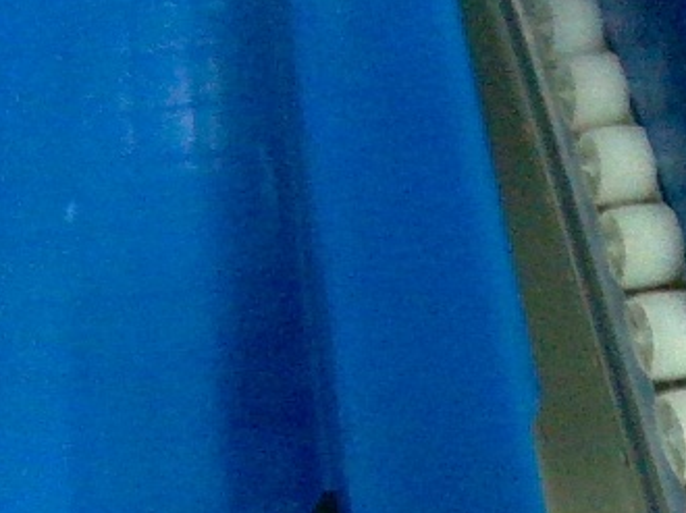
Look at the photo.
- camera-to-spot at column 213, row 138 distance (inches): 10.2
- depth reading for the spot at column 396, row 464 (inches): 2.8
- est. distance the spot at column 630, row 9 to the spot at column 479, row 306 (inches): 11.7
- Distance (the spot at column 396, row 464, the spot at column 9, row 364) (inches): 7.4
- excess range of the spot at column 630, row 9 relative to the spot at column 479, row 306 (inches): 10.2
- nearer to lens (the spot at column 9, row 364 / the spot at column 589, row 5): spot at column 9, row 364
- estimated depth of the spot at column 17, row 268 (inches): 9.5
